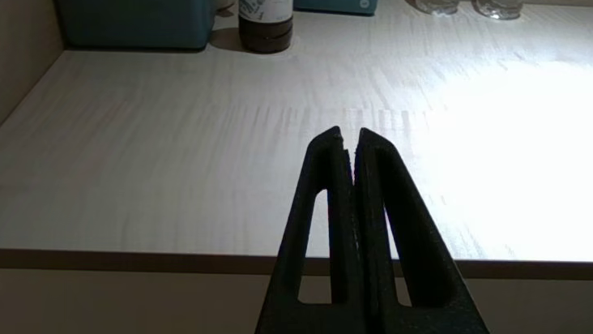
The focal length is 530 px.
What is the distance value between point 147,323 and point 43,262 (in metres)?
0.092

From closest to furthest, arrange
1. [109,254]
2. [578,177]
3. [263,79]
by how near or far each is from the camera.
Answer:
[109,254] < [578,177] < [263,79]

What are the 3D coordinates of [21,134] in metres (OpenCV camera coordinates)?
(-0.255, -0.030, 0.488)

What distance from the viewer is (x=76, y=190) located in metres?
0.428

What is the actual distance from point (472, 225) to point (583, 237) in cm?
8.3

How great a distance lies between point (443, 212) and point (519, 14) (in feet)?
1.564

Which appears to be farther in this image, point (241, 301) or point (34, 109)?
point (34, 109)

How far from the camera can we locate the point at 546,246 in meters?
0.389

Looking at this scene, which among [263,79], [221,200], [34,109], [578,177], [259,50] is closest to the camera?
[221,200]

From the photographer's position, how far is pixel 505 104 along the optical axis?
1.819 ft

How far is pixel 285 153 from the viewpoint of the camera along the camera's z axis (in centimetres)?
47.2

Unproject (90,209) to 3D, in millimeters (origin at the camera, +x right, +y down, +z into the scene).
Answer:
(-161, 33, 411)

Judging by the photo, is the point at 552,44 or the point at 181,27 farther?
the point at 552,44

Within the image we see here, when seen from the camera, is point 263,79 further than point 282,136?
Yes

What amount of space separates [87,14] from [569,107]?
1.769ft

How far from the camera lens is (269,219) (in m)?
0.406

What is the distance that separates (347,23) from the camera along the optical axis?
0.717m

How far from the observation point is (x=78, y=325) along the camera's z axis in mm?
419

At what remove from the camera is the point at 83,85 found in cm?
55.9

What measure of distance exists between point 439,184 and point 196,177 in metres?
0.204

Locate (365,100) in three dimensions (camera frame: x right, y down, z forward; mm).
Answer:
(72, -70, 551)

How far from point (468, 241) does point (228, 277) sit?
0.179 meters

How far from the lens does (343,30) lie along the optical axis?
2.284 feet
